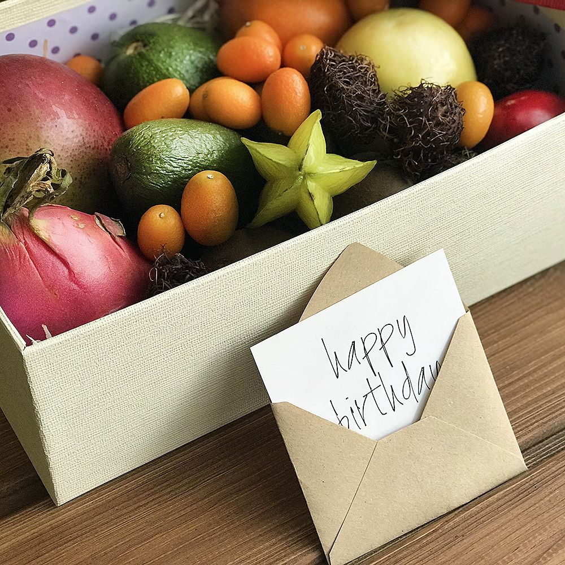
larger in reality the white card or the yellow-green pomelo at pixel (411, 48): the white card
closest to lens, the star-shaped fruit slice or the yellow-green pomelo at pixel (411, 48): the star-shaped fruit slice
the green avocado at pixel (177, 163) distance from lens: 66.4 centimeters
